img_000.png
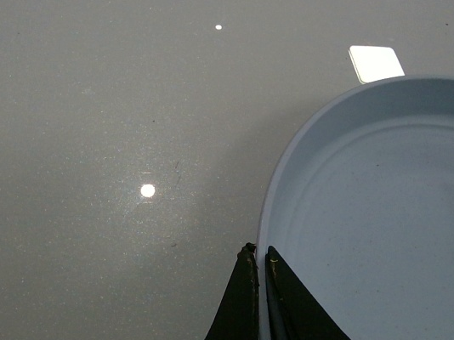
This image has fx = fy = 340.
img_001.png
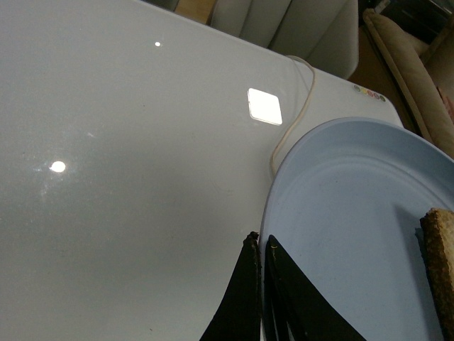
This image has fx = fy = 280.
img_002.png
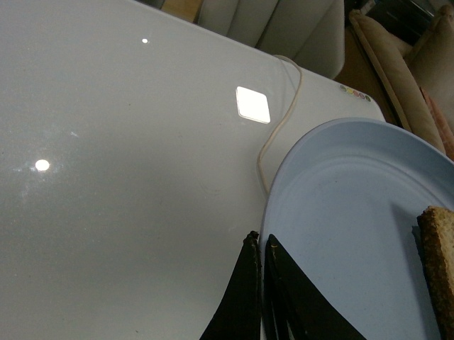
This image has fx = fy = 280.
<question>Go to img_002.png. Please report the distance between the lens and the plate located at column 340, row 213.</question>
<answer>14 cm</answer>
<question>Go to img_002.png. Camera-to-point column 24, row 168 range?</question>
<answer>32 cm</answer>
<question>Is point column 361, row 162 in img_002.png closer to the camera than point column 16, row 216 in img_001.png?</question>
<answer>Yes</answer>
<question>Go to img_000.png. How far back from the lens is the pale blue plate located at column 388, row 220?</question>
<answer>13 cm</answer>
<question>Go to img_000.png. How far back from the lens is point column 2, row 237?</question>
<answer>12 cm</answer>
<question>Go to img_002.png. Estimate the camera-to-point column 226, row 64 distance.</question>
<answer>60 cm</answer>
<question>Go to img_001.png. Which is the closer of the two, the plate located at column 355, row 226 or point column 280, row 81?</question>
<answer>The plate located at column 355, row 226</answer>
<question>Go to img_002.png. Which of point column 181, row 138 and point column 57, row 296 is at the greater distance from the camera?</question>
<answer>Point column 181, row 138</answer>
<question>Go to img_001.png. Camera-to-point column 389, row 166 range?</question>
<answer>17 cm</answer>
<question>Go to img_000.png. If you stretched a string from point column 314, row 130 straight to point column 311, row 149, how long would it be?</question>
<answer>1 cm</answer>
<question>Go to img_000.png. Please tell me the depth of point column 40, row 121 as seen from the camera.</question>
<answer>15 cm</answer>
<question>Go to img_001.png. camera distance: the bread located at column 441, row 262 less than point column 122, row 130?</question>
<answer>Yes</answer>
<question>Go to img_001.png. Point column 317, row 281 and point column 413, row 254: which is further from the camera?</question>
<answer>Point column 413, row 254</answer>
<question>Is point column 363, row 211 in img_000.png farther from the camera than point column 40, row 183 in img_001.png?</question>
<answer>No</answer>
